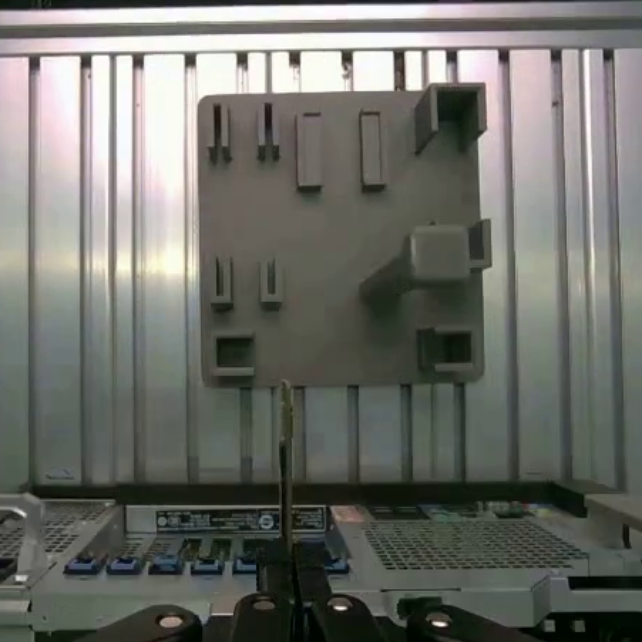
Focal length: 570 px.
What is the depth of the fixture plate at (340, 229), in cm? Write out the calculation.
Actual span ~ 21.7 cm
Edges: (342, 93), (347, 385)
Span in pixels = sqrt((347 - 342)**2 + (385 - 93)**2) = 292 px
Distance = focal length * actual span / span in pixels = 570 * 21.7 / 292 = 42.4 cm
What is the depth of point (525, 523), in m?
0.35
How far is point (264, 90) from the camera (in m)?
0.43
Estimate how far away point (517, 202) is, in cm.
42.2
